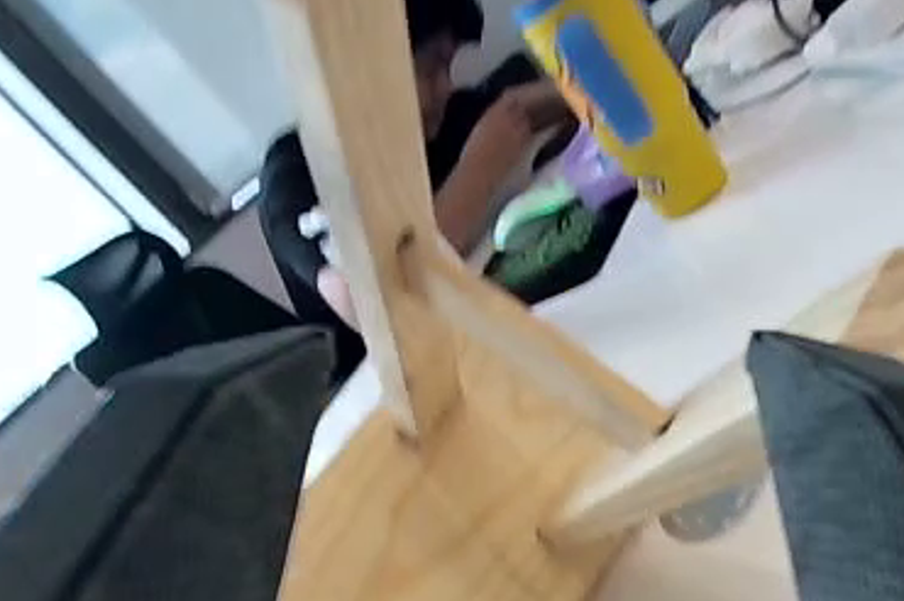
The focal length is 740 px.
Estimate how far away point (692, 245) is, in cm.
56.4
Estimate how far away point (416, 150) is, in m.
0.22
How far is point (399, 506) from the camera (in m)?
0.31
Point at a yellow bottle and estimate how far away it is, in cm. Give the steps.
Location: (590, 35)
Endpoints: (589, 113), (671, 60)
Span in pixels = √((671 − 589)² + (113 − 60)²) = 98 px
Physical span ≈ 7.6 cm
Distance from the camera = focal length × physical span ÷ span in pixels = 740 × 7.6 ÷ 98 = 57.4 cm
